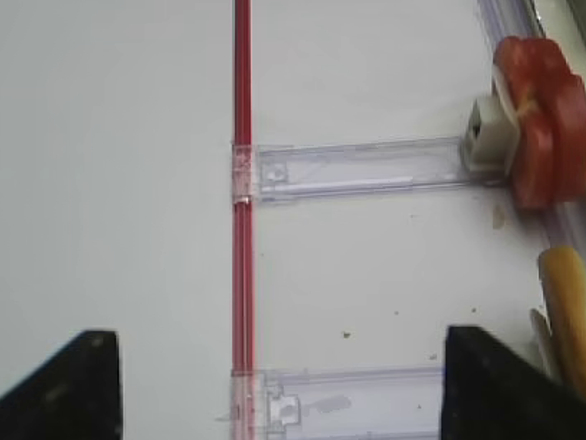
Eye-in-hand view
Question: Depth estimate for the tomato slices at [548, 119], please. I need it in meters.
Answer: Estimated at 0.294 meters.

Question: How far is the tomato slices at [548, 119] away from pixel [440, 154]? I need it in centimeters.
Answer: Around 7.3 centimeters, point to point.

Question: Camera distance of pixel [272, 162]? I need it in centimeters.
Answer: About 36.1 centimeters.

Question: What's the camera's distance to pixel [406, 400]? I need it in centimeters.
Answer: About 30.1 centimeters.

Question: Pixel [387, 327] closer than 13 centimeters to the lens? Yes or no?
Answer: No.

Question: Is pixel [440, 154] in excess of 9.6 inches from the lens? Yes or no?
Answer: Yes.

